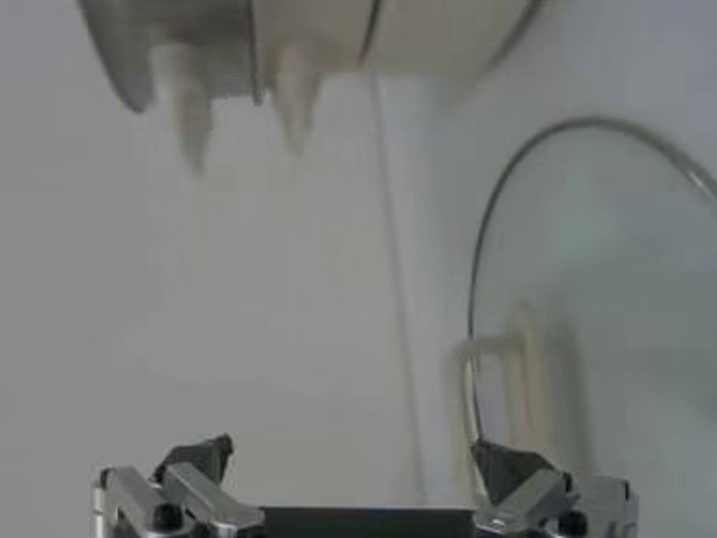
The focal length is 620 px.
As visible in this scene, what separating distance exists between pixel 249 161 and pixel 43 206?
0.700 ft

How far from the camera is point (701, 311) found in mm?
248

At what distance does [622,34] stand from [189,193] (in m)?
0.47

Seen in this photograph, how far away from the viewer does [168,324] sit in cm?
62.0

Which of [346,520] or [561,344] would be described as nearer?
[346,520]

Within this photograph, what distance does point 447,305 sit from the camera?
0.52 metres

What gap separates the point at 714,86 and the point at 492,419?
28.5 cm

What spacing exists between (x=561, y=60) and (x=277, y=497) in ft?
1.61

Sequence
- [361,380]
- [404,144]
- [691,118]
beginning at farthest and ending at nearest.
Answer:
[361,380]
[404,144]
[691,118]

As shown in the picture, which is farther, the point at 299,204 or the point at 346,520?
the point at 299,204

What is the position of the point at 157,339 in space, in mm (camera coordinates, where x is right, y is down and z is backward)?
(-206, 72, -617)

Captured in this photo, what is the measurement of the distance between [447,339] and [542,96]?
0.24 metres

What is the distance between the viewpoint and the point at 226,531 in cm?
14.8

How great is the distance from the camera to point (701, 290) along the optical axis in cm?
24.7

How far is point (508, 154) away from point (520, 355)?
125mm

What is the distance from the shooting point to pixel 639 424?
29.2cm

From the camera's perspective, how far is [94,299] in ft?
2.00

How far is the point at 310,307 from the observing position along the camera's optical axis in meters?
0.65

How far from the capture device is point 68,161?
61.9 cm

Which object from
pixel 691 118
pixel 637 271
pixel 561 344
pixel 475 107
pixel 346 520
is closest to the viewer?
pixel 346 520

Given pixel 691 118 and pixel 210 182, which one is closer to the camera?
pixel 691 118

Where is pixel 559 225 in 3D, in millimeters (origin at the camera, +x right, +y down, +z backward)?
(109, -23, -341)

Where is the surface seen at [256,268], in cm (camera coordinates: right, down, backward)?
(-10.8, -0.1, -64.3)
